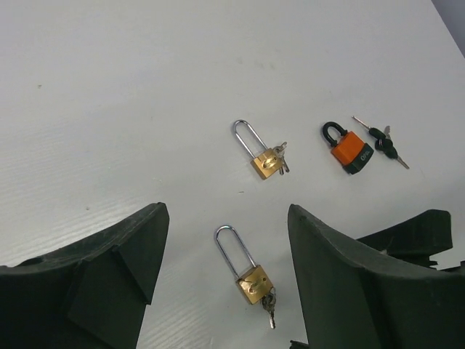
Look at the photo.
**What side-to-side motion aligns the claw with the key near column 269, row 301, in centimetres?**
right: 3.9 cm

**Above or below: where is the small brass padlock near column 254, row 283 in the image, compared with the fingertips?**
below

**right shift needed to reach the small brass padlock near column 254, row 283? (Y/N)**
Y

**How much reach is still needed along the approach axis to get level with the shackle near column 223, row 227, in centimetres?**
6.3 cm

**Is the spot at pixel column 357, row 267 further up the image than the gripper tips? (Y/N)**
N

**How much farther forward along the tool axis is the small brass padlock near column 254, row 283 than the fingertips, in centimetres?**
1.3 cm

